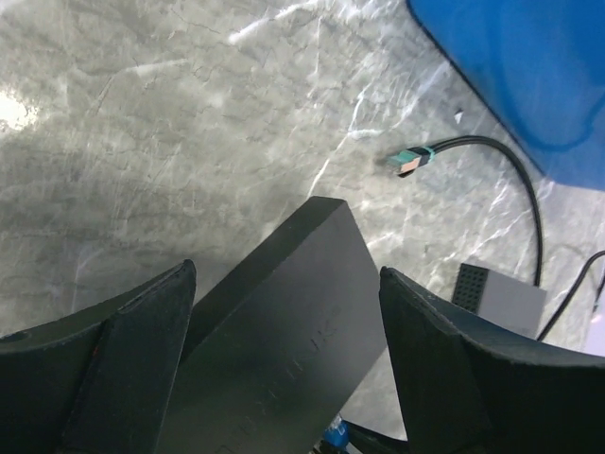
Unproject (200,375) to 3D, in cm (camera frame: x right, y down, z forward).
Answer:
(-4.0, 5.8, 14.6)

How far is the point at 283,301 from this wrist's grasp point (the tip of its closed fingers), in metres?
0.02

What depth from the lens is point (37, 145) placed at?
0.12 metres

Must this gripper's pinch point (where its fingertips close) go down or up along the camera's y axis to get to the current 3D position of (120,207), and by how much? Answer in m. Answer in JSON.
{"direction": "up", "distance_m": 0.026}

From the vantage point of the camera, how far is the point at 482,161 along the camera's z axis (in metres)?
0.32

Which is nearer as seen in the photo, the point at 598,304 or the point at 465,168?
the point at 465,168

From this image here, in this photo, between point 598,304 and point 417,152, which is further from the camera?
point 598,304

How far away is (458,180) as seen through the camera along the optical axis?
29.7cm

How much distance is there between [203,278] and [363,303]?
88mm

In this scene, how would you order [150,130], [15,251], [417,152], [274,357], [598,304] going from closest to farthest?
[15,251], [150,130], [274,357], [417,152], [598,304]

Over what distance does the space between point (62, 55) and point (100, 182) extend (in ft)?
0.14

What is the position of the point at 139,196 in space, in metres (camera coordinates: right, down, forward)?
(-0.064, -0.013, 0.145)

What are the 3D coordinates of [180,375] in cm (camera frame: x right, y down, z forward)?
(-4.6, 5.6, 14.0)

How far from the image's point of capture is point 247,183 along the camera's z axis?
175 mm

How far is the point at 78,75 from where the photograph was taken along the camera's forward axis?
127 millimetres

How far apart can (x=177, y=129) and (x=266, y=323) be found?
9.1 centimetres

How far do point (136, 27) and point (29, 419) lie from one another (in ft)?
0.43

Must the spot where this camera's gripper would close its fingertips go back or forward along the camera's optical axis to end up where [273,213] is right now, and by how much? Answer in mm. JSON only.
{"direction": "forward", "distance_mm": 38}

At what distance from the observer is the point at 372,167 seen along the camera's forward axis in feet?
0.75

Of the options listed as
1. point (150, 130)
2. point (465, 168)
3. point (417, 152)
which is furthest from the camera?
point (465, 168)

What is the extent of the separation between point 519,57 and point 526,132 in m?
0.12

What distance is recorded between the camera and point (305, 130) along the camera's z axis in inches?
7.59

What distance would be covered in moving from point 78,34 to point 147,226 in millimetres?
71

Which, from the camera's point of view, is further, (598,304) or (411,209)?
(598,304)

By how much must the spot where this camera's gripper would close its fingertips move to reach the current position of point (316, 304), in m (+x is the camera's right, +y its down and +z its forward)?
(0.013, 0.018, 0.030)

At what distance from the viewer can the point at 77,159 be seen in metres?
0.13

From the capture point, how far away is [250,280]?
0.534ft
